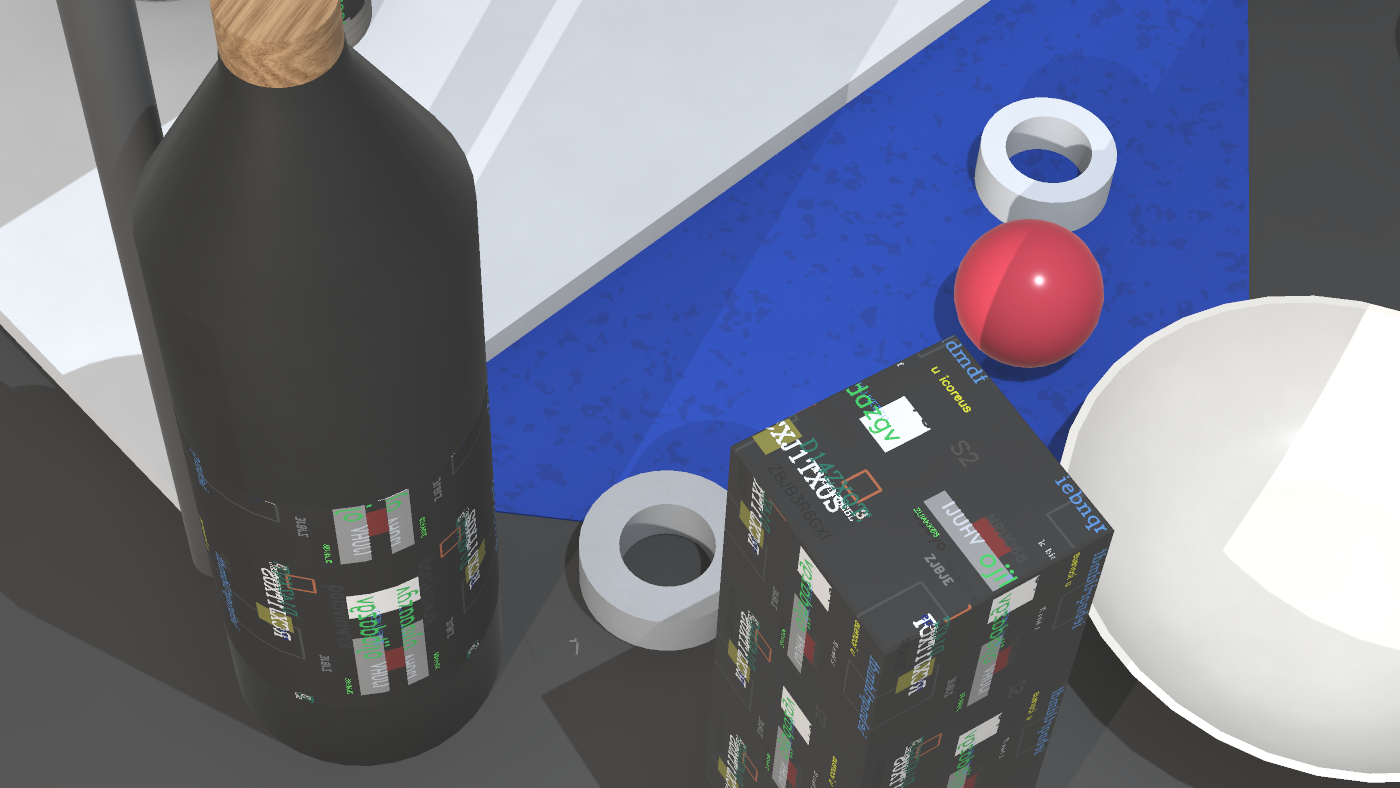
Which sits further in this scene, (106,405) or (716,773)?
(106,405)

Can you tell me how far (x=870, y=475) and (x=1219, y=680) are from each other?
0.813 feet

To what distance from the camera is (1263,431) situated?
91.8cm

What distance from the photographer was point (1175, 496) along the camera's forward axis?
90.4cm

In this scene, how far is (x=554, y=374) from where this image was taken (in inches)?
36.73

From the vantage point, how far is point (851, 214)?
3.209 feet

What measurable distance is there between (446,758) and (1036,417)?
0.242m

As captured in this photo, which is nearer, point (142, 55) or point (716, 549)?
point (142, 55)

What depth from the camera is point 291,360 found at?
66.0 centimetres

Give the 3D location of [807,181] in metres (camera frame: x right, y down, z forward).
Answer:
(0.040, -0.079, 0.986)

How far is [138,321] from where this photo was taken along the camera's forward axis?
0.766 metres

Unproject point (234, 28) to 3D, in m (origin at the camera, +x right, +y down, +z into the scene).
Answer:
(-0.107, -0.084, 0.607)

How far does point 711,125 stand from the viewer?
984mm

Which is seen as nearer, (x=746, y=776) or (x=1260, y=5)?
(x=746, y=776)

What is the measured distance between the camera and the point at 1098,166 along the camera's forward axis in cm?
97.0

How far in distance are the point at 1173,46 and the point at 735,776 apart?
38.6cm

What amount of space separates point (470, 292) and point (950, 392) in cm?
12.8
